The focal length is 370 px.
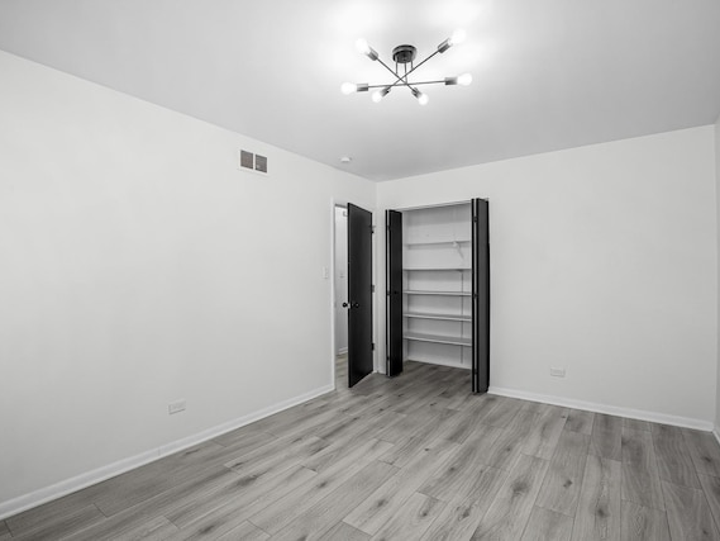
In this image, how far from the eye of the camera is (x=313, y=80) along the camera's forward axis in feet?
8.00

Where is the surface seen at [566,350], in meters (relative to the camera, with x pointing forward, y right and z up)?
(3.96, 2.14, -0.83)

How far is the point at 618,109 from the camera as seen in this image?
297 centimetres

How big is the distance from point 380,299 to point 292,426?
2335mm

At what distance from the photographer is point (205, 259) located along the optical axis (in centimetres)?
308

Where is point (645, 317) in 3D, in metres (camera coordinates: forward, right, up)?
(3.58, 2.66, -0.44)

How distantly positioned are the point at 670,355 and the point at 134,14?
470 centimetres

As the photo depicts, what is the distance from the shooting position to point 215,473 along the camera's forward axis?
8.35ft

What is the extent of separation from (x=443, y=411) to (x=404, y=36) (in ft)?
10.5

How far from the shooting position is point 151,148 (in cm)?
274

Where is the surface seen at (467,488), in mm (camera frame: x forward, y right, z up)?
(2417, 684, -1394)

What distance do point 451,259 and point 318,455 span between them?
330cm

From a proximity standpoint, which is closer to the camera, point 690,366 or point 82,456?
point 82,456

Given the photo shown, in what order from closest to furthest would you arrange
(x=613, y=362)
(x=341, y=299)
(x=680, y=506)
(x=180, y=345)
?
(x=680, y=506)
(x=180, y=345)
(x=613, y=362)
(x=341, y=299)

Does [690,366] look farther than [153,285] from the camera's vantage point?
Yes

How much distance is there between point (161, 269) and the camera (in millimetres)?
2785

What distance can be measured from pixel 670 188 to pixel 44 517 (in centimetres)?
525

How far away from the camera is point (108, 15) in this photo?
179 centimetres

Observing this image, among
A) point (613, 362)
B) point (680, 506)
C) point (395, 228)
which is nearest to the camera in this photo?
point (680, 506)

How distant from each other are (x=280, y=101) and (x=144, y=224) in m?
1.35

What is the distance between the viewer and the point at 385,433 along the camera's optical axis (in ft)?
10.5

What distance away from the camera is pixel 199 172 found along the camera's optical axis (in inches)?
120

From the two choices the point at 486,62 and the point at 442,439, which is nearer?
the point at 486,62
